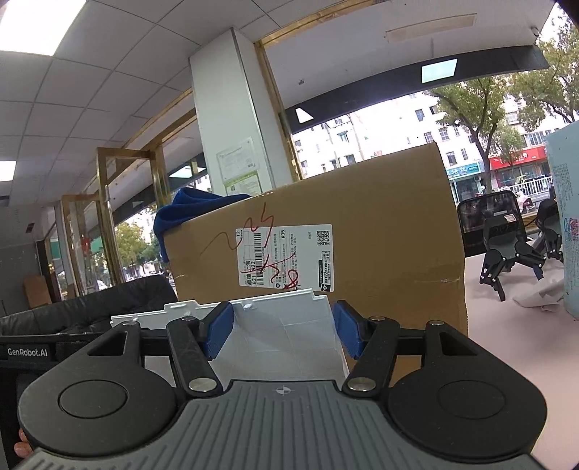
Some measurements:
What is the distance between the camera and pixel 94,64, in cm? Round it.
142 cm
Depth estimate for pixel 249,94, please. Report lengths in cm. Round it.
167 cm
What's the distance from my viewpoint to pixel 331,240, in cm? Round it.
29 cm
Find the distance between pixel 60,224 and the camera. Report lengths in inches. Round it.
140 in
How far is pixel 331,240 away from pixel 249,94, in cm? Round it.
174 cm
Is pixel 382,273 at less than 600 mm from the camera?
yes
